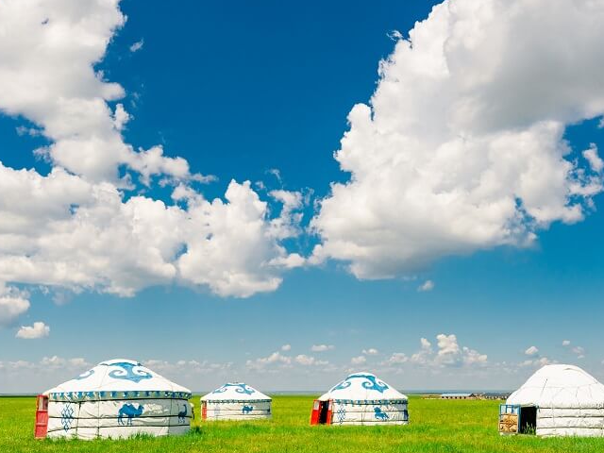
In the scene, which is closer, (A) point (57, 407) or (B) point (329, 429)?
(A) point (57, 407)

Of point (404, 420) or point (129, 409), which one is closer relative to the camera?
point (129, 409)

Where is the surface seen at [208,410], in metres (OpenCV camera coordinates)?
(-6.18, 12.11, 39.63)

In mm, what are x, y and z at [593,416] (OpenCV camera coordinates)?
(11276, 7464, 24876)

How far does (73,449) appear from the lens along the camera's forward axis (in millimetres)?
18222

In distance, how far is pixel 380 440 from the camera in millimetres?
22689

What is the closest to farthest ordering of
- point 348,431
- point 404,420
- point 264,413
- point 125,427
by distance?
point 125,427 → point 348,431 → point 404,420 → point 264,413

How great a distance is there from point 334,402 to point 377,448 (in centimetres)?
1275

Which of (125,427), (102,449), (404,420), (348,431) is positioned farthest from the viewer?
(404,420)

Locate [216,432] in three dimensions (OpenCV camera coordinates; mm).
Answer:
(-3578, 8639, 25208)

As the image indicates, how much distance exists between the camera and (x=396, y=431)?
88.6ft

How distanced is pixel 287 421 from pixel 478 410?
39.0 metres

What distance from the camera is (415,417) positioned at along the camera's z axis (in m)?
46.2

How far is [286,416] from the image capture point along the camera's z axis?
1819 inches

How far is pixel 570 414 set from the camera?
24913mm

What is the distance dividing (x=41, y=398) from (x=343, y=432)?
12.8 metres

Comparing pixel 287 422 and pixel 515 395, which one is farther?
pixel 287 422

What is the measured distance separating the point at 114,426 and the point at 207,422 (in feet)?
42.7

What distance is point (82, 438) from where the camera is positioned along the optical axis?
71.9ft

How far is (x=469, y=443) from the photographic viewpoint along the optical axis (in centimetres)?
2182

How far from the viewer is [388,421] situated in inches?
1250

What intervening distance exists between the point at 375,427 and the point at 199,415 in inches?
951

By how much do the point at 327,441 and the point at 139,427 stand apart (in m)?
7.08
